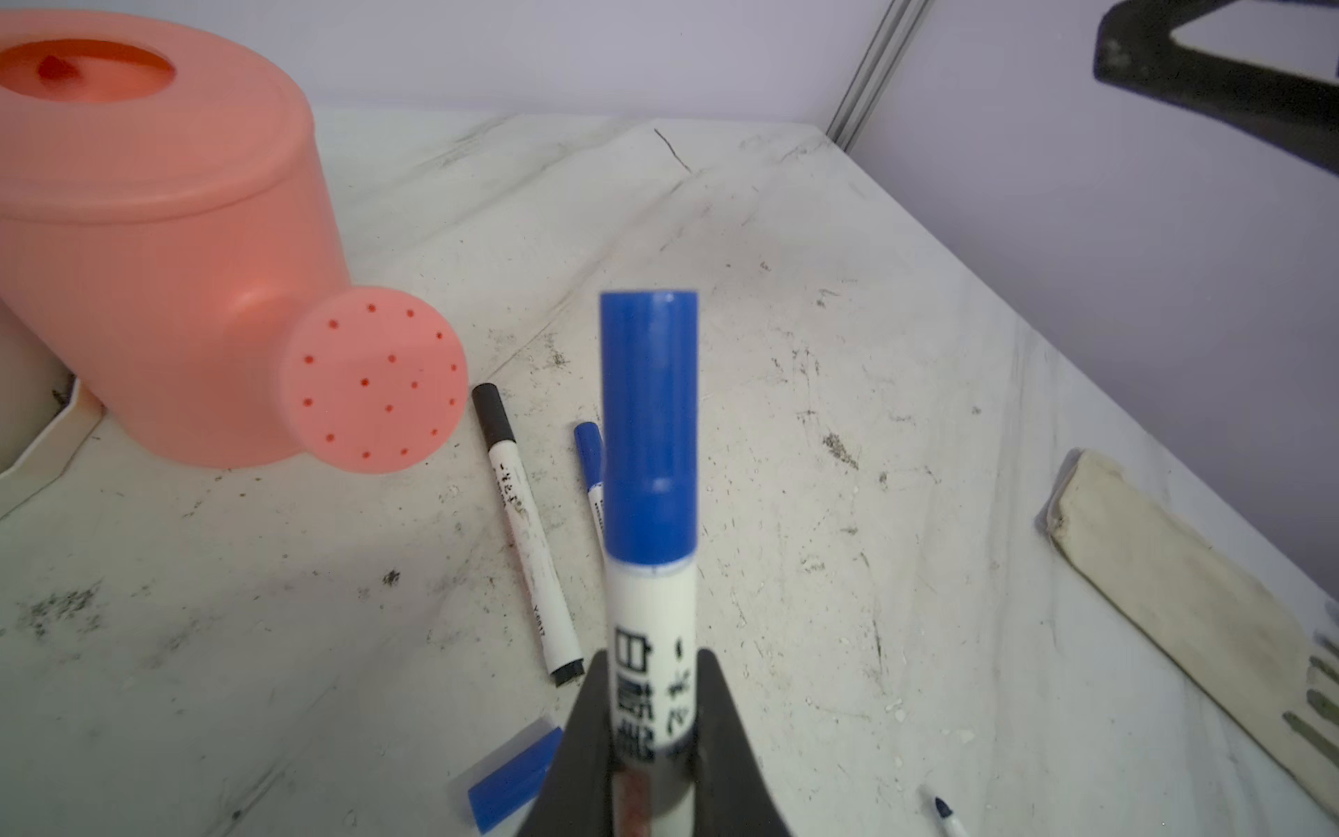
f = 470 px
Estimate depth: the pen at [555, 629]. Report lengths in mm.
187 mm

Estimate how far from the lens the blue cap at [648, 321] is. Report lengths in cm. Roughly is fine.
6 cm

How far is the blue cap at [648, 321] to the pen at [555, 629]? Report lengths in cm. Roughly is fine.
16 cm

